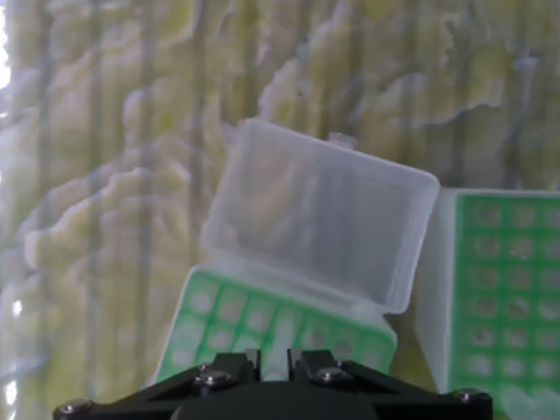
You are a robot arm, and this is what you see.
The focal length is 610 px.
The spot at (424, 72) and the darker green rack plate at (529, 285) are 7.4 in apart.
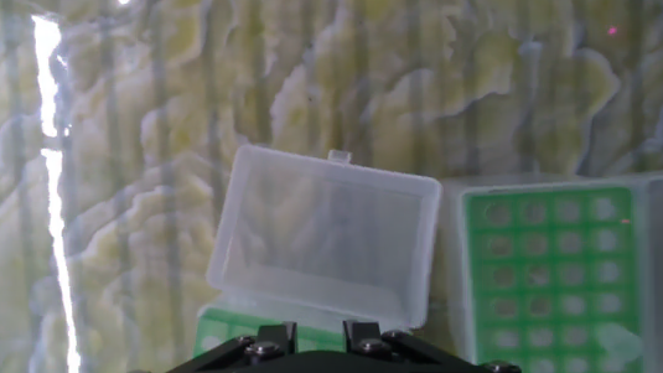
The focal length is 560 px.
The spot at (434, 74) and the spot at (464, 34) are 1.4 in apart.
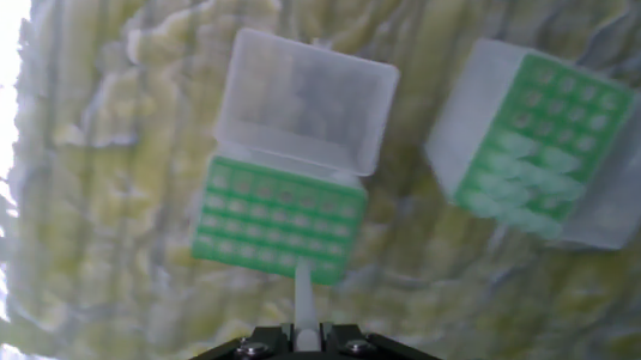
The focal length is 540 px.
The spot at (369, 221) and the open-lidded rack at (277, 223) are 6.9 in apart.
